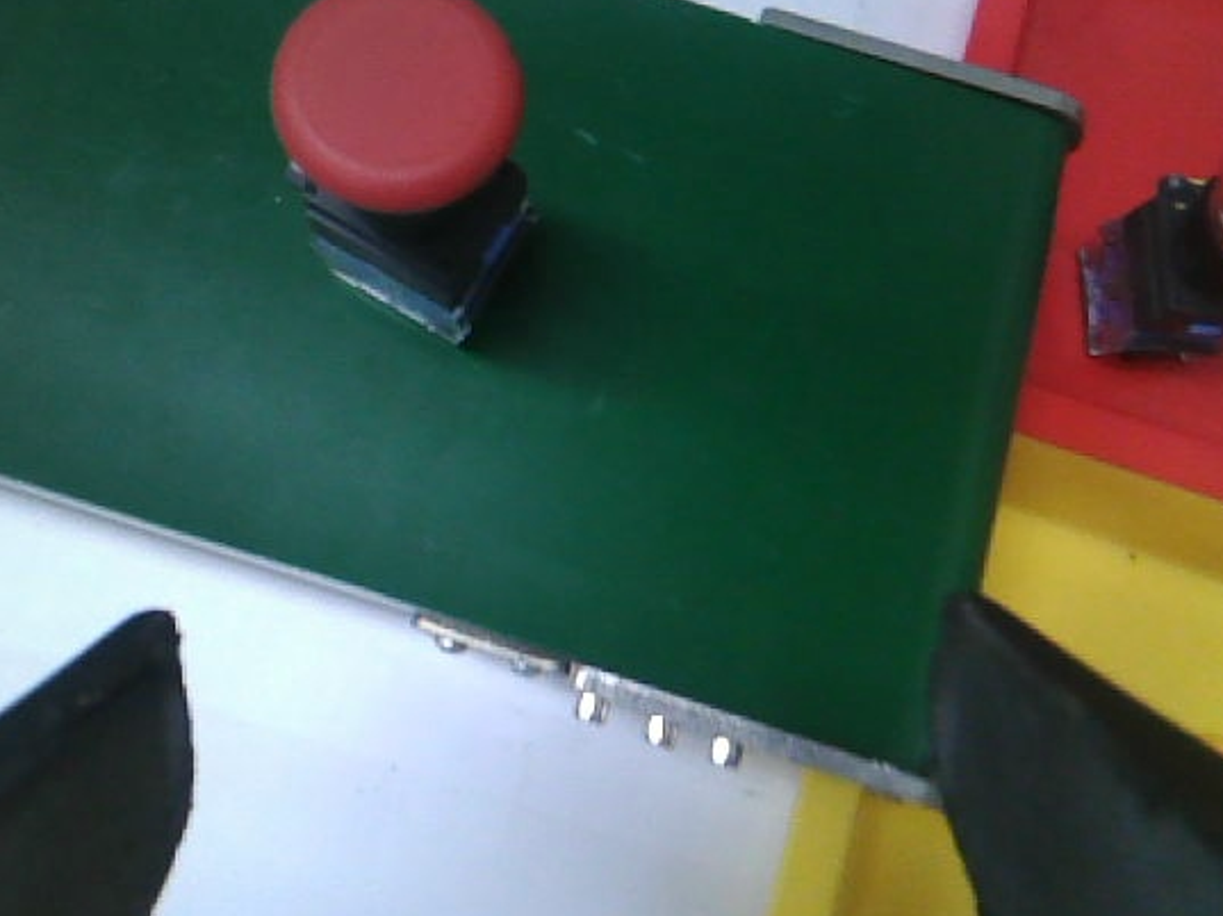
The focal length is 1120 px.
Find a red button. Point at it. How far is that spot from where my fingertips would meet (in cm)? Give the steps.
Where the fingertips would meet: pixel (586, 691), depth: about 11.7 cm
Red button: pixel (395, 74), depth: about 16.8 cm
Forward = object depth - fingertip depth = 16.8 - 11.7 = 5.1 cm
Right of the fingertips: about -2.7 cm
Down from the fingertips: about -7.8 cm
Straight-line distance = sqrt(forward^2 + right^2 + down^2) = sqrt(5.1^2 + (-2.7)^2 + (-7.8)^2) = 9.7 cm
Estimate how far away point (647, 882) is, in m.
0.277
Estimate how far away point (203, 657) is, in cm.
28.4
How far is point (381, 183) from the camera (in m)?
0.166
